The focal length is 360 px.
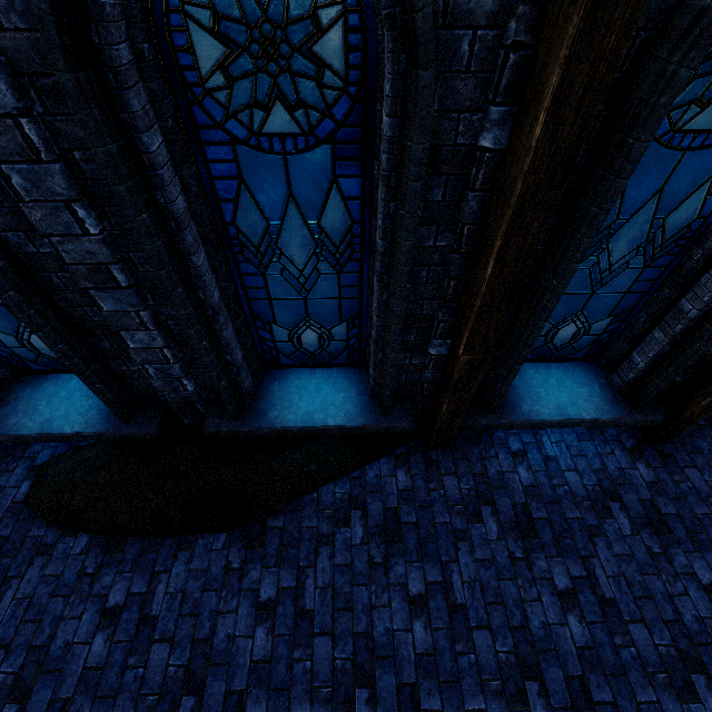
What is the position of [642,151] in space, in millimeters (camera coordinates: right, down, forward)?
(1624, -1157, 2018)

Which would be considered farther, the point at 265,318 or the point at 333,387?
the point at 333,387

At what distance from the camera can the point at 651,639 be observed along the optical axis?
3.35 metres

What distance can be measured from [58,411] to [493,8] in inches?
212

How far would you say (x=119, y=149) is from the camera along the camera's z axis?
2.01 meters

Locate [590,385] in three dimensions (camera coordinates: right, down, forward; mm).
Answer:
(2904, 366, 4414)

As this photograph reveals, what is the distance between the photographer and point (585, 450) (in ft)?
15.0

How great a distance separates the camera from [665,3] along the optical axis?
1756mm

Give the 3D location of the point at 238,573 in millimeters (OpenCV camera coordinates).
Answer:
(-1215, 2252, 3686)

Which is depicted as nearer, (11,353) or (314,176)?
(314,176)

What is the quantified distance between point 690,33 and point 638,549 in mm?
4450

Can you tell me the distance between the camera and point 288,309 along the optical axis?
12.3 feet

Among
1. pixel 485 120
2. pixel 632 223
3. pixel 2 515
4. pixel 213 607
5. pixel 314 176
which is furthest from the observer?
pixel 2 515

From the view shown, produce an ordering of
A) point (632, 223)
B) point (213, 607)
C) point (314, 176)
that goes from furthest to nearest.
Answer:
point (213, 607), point (632, 223), point (314, 176)

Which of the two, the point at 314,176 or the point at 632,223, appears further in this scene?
the point at 632,223

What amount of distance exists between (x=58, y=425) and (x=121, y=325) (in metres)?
1.91

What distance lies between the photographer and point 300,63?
220cm

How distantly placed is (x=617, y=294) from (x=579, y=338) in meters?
0.69

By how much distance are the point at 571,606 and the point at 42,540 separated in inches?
219

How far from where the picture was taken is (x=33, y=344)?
4031 millimetres

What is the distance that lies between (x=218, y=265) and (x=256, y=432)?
6.43ft

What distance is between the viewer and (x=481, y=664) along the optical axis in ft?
10.6

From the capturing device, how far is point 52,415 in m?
4.16
